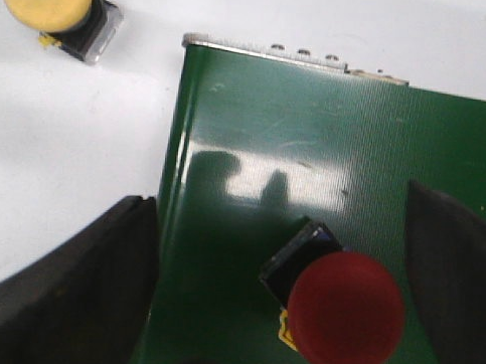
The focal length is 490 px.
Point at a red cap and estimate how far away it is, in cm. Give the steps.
Position in the image: (345, 307)
Endpoints: (288, 313), (403, 313)
Span in pixels = 403 - 288 = 115 px
True span ≈ 4.0 cm
Depth = focal length * true span / span in pixels = 490 * 4.0 / 115 = 17.0 cm
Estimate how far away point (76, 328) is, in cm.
7.9
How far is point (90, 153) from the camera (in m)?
0.29
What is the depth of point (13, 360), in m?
0.06
